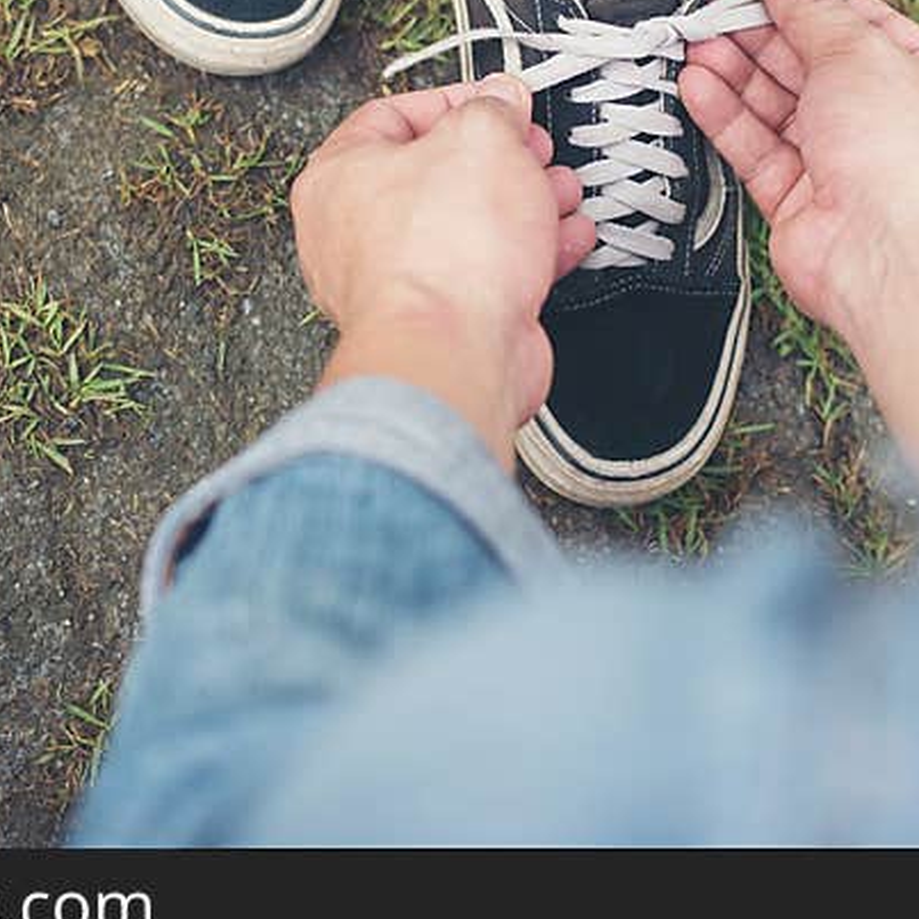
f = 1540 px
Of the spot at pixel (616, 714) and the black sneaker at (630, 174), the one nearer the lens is the spot at pixel (616, 714).
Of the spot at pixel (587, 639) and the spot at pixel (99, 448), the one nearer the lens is the spot at pixel (587, 639).
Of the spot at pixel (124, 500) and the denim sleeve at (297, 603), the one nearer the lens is the denim sleeve at (297, 603).
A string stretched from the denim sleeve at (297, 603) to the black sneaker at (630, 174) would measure 30.8 centimeters.
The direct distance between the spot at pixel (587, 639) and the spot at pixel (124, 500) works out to 34.7 centimeters.
